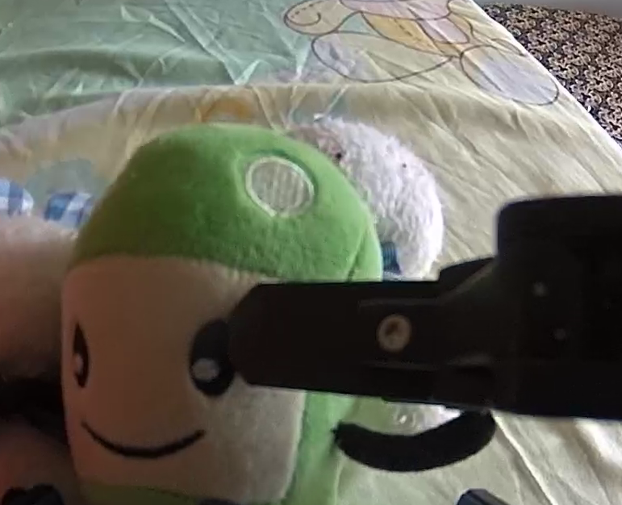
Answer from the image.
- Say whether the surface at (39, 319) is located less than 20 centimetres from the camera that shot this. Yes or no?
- yes
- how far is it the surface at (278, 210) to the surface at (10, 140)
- I get 21.0 centimetres.
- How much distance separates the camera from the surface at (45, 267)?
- I'd estimate 14.4 centimetres.
